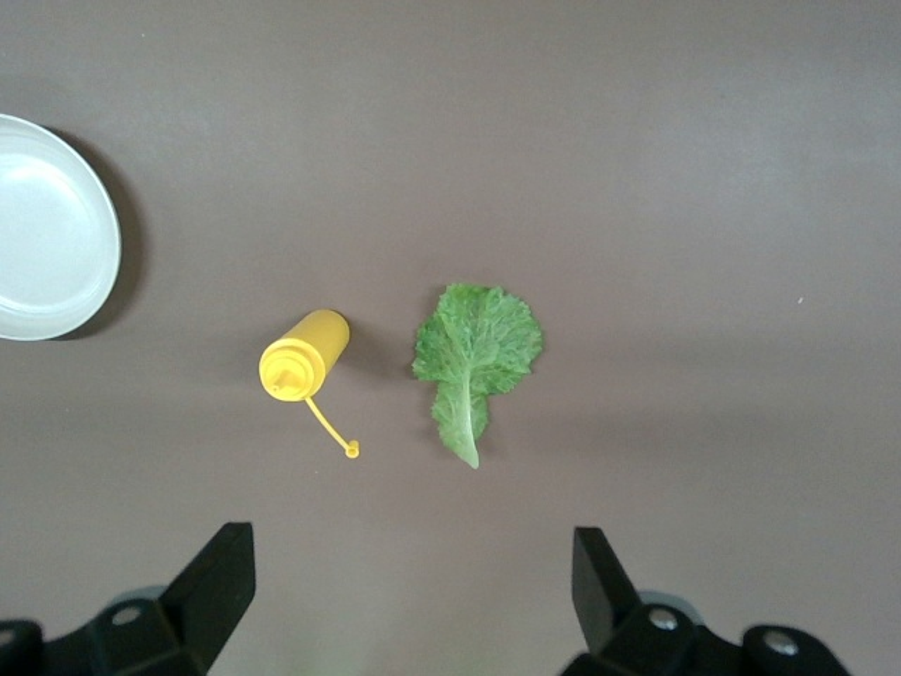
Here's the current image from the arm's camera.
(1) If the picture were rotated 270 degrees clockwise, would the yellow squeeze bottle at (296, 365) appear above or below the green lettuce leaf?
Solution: below
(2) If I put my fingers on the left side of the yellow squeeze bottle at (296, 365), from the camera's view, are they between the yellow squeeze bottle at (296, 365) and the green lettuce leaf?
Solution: no
